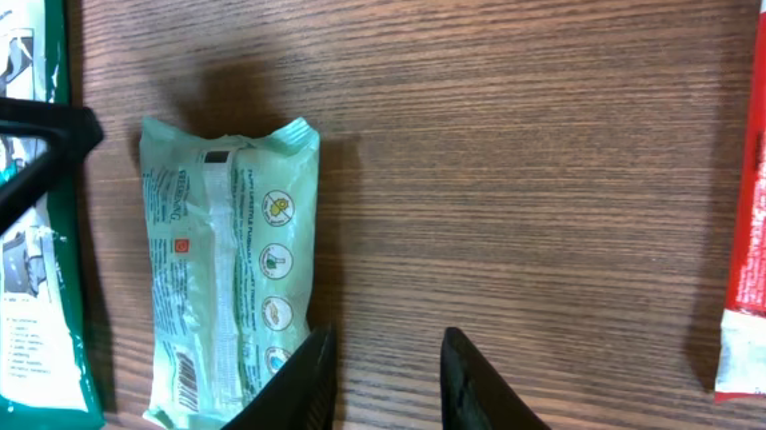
Relative to the end effector, the green packet @ (230, 184) falls on the left.
The lateral shift required before the jaws line up with the small barcode @ (186, 382) is 8.1 cm left.
Projected onto the approach axis, the distance from the fingertips to the small barcode @ (186, 382) comes to 5.2 cm.
Viewed through the wrist-mounted camera, the small barcode @ (186, 382) is displaced vertically from the gripper's boresight by 7.1 cm down.
The fingertips would draw level with the green packet @ (230, 184) after a forward move of 7.0 cm.
